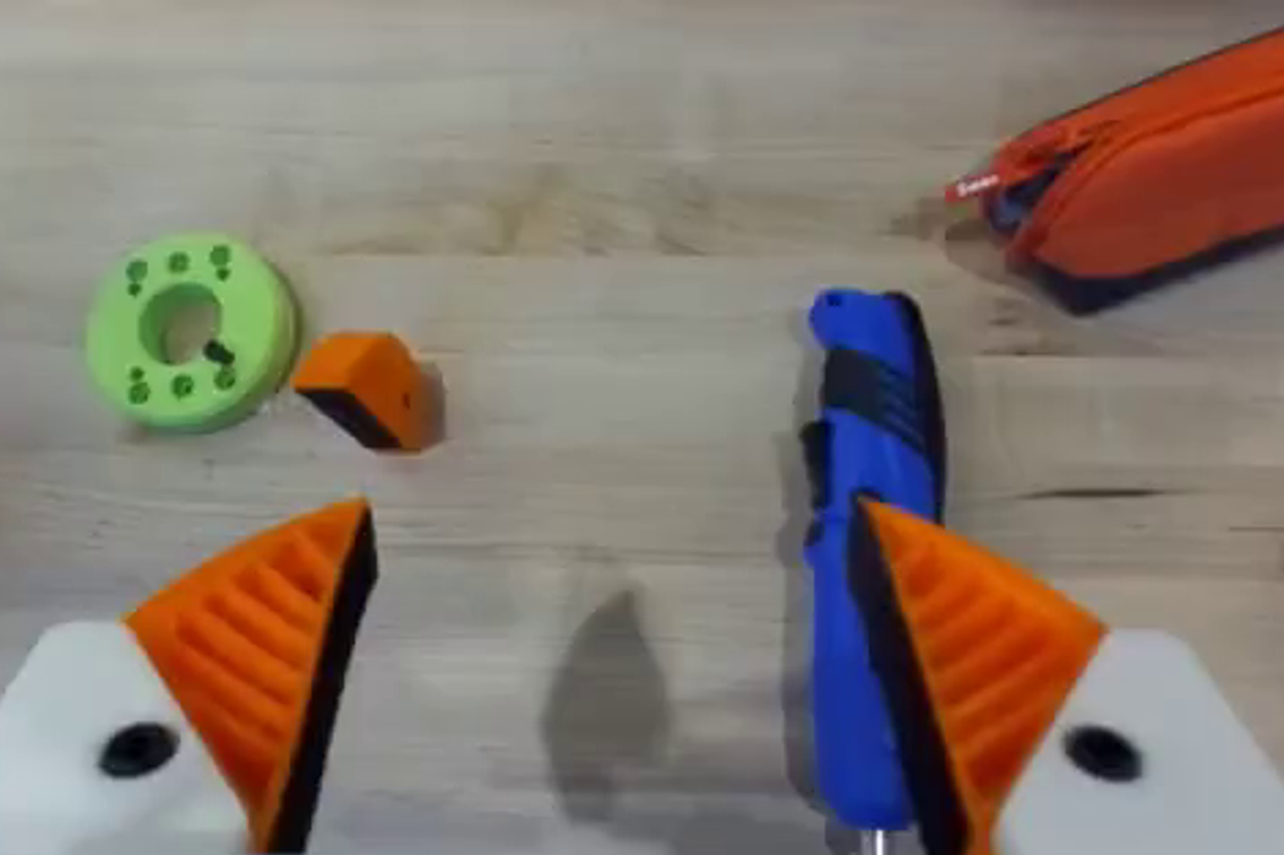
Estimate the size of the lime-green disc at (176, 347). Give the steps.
True size ≈ 8.8 cm
Opposite edges: (117, 407), (264, 260)
Apparent size = √((264 - 117)² + (407 - 260)²) = 208 px
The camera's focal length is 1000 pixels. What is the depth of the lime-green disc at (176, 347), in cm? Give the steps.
Distance from the camera = focal length × true size / apparent size = 1000 × 8.8 / 208 = 42.3 cm
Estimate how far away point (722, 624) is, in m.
0.40
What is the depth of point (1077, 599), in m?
0.40
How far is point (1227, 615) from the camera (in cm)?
38.9
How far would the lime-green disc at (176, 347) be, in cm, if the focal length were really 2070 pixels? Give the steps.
Distance from the camera = focal length × true size / apparent size = 2070 × 8.8 / 208 = 87.6 cm
